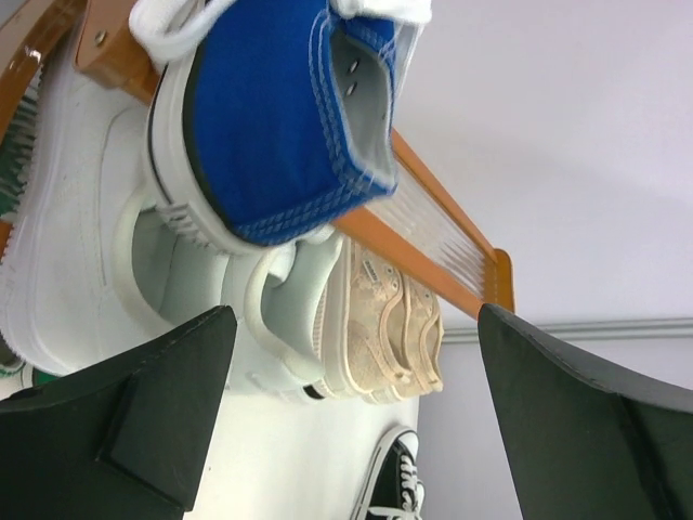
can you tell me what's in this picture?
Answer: a gripper's two dark fingers are reaching toward a rack holding blue, white and beige shoes, with a black and white shoe sitting further back.
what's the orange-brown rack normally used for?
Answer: storing shoes
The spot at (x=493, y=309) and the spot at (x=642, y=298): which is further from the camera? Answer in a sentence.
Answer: Comparing how far the spot at (x=493, y=309) and the spot at (x=642, y=298) are from the camera, the farther is the spot at (x=642, y=298).
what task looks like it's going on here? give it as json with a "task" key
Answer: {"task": "handling or arranging shoes on a rack"}
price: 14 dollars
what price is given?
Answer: 14 dollars
